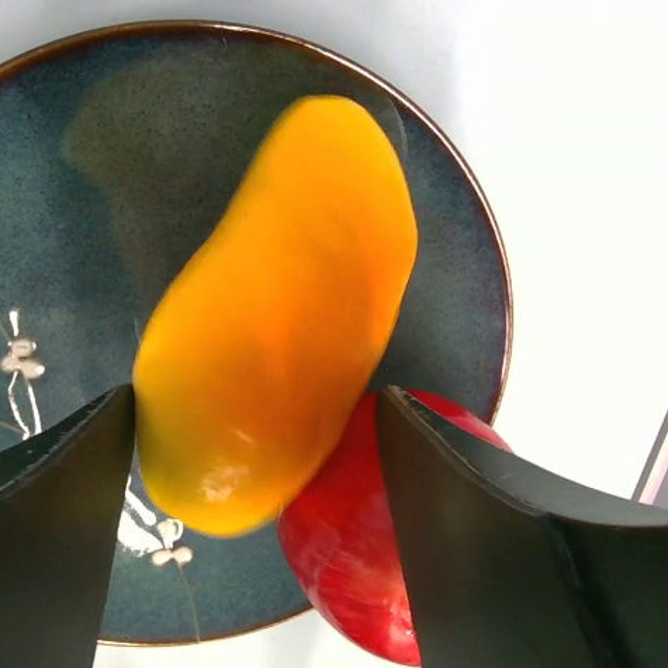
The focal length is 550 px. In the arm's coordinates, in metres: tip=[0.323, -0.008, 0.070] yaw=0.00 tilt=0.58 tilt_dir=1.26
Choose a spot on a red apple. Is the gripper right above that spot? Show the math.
Red apple: pixel (335, 530)
Going straight down, the gripper lands at: (255, 396)
Gap right in the picture ≈ 0.018 m
Gap up in the picture ≈ -0.033 m
Picture right, in the arm's axes = (cos(yaw), sin(yaw)) = (cos(0.00), sin(0.00)) = (1.000, 0.000)
Picture up, in the arm's axes = (-sin(yaw), cos(yaw)) = (0.000, 1.000)
Move = gap right · picture right + gap up · picture up = 0.018 · (1.000, 0.000) + (-0.033) · (0.000, 1.000) = (0.018, -0.033) m
Goal = tip + move = (0.323, -0.008) + (0.018, -0.033) = (0.341, -0.041) m
Length of the move = √(0.018² + (-0.033)²) = 0.038 m
Lined up (within 0.02 m)? 0.038 ≥ 0.02, so no
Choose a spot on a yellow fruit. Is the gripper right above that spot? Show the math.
Yellow fruit: pixel (263, 343)
Going straight down, the gripper lands at: (255, 396)
Gap right in the picture ≈ 0.000 m
Gap up in the picture ≈ 0.020 m
Picture right, in the arm's axes = (cos(yaw), sin(yaw)) = (cos(0.00), sin(0.00)) = (1.000, 0.000)
Picture up, in the arm's axes = (-sin(yaw), cos(yaw)) = (0.000, 1.000)
Move = gap right · picture right + gap up · picture up = 0.000 · (1.000, 0.000) + 0.020 · (0.000, 1.000) = (0.000, 0.020) m
Goal = tip + move = (0.323, -0.008) + (0.000, 0.020) = (0.323, 0.012) m
Length of the move = √(0.000² + 0.020²) = 0.02000 m
Lined up (within 0.02 m)? 0.02000 ≥ 0.02, so no
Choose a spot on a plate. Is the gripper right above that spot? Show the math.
Plate: pixel (7, 253)
Going straight down, the gripper lands at: (255, 396)
Gap right in the picture ≈ -0.067 m
Gap up in the picture ≈ 0.035 m
Picture right, in the arm's axes = (cos(yaw), sin(yaw)) = (cos(0.00), sin(0.00)) = (1.000, 0.000)
Picture up, in the arm's axes = (-sin(yaw), cos(yaw)) = (0.000, 1.000)
Move = gap right · picture right + gap up · picture up = -0.067 · (1.000, 0.000) + 0.035 · (0.000, 1.000) = (-0.067, 0.035) m
Goal = tip + move = (0.323, -0.008) + (-0.067, 0.035) = (0.256, 0.027) m
Length of the move = √((-0.067)² + 0.035²) = 0.076 m
Lined up (within 0.02 m)? 0.076 ≥ 0.02, so no
